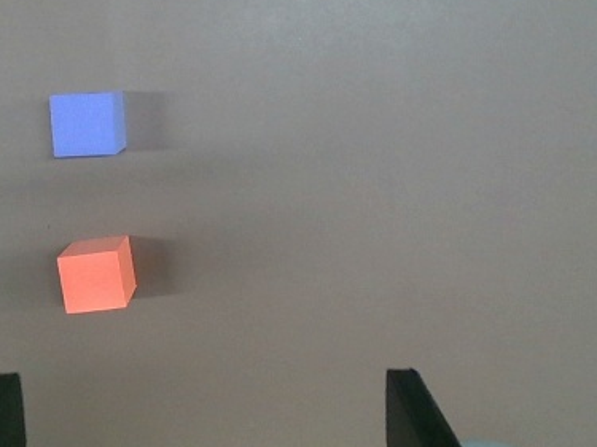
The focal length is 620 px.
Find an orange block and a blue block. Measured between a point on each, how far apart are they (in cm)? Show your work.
Orange block: at (94, 266), depth ~ 61.9 cm
Blue block: at (88, 121), depth ~ 59.4 cm
Offset in the image plane ~ 14.4 cm
Depth offset = 61.9 - 59.4 = 2.5 cm
Distance = sqrt(offset in the image plane**2 + depth offset**2) = sqrt(14.4**2 + 2.5**2) = 14.6 cm
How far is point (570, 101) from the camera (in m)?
0.65
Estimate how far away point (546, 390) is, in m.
0.70
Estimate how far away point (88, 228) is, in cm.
67.7
